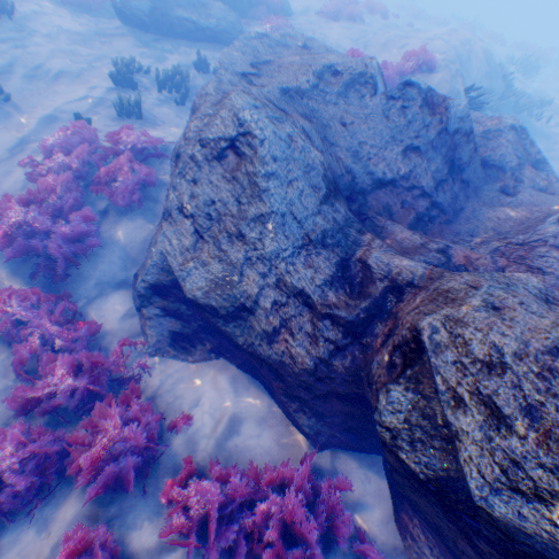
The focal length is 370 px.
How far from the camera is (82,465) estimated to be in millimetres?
4856

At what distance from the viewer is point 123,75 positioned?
38.2 feet

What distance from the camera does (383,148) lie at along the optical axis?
7099 millimetres

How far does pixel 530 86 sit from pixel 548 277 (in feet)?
92.3

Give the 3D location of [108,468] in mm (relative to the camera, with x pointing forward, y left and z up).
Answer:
(4837, 2103, -2329)

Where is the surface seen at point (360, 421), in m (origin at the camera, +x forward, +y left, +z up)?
(5.43, -1.20, -2.05)

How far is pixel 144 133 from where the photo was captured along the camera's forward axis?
9.05 m

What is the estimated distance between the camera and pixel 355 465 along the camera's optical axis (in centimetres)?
560

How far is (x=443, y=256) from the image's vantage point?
5645 mm

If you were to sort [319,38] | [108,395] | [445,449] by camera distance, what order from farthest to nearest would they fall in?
[319,38]
[108,395]
[445,449]

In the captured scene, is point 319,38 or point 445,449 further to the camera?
point 319,38

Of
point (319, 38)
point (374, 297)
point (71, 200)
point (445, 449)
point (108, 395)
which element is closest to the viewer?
point (445, 449)

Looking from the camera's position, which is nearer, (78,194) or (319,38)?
(78,194)

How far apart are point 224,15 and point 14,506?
16.5 metres

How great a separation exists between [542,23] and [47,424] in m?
107

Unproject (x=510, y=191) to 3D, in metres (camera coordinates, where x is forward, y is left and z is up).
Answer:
(7.50, -4.95, 1.90)

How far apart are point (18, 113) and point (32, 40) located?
3494 mm

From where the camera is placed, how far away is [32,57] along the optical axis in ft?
37.9

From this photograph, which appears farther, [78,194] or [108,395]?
[78,194]

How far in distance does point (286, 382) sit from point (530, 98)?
25131mm

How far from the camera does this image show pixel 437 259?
5.60 metres

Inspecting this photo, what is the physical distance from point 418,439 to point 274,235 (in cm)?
325

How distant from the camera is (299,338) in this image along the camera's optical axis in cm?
497
